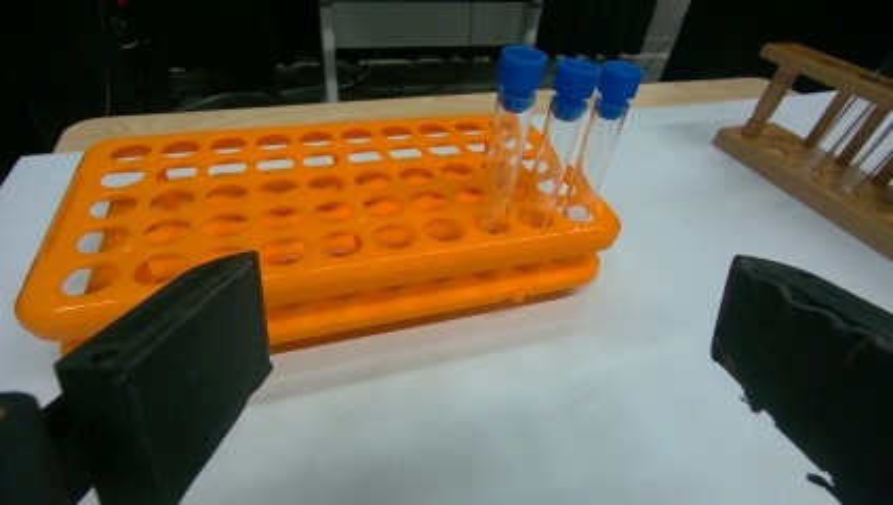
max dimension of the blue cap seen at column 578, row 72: 22mm
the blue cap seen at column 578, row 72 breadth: 14mm
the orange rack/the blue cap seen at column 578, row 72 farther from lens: the orange rack
